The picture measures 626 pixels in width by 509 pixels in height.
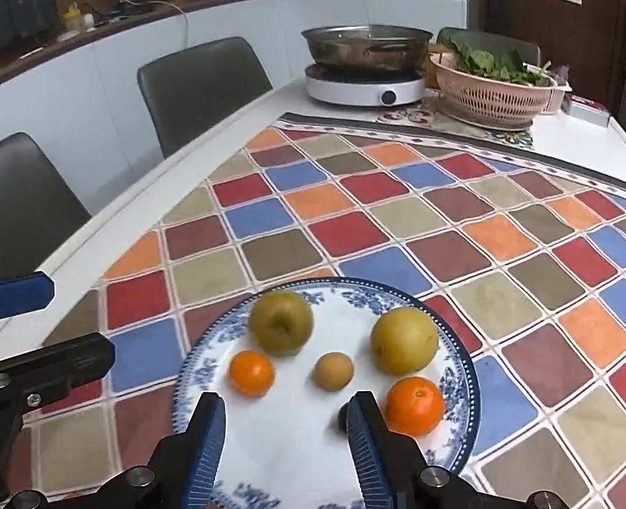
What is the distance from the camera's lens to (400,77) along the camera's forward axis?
0.688 meters

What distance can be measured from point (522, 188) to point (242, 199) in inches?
14.97

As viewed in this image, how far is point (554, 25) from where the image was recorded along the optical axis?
1590mm

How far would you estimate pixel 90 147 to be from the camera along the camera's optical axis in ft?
3.156

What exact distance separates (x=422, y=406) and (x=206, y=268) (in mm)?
256

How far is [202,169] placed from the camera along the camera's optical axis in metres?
0.570

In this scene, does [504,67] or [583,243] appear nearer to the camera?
[583,243]

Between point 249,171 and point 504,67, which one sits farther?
point 504,67

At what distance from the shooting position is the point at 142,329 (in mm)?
330

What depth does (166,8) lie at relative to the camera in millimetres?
1080

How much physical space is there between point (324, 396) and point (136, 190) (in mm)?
437

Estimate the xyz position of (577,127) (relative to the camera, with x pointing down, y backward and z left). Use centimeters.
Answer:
(-30.4, -71.0, -59.9)

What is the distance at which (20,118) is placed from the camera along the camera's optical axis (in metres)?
0.730

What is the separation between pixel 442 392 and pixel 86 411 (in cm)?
27.9

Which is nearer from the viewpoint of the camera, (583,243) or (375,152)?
(583,243)

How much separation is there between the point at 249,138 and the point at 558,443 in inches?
24.24

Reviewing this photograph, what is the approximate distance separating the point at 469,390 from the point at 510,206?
28.9 centimetres

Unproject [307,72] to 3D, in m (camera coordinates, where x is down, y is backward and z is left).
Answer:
(-0.383, -0.762, 0.007)

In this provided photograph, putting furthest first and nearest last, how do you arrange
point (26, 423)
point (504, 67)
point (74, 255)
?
point (504, 67) > point (74, 255) > point (26, 423)

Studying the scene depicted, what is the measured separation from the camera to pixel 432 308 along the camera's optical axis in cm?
33.1

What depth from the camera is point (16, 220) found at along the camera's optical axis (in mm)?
656

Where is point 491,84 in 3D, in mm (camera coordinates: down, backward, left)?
(-284, -557, -293)

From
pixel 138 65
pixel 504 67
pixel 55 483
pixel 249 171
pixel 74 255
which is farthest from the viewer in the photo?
pixel 138 65
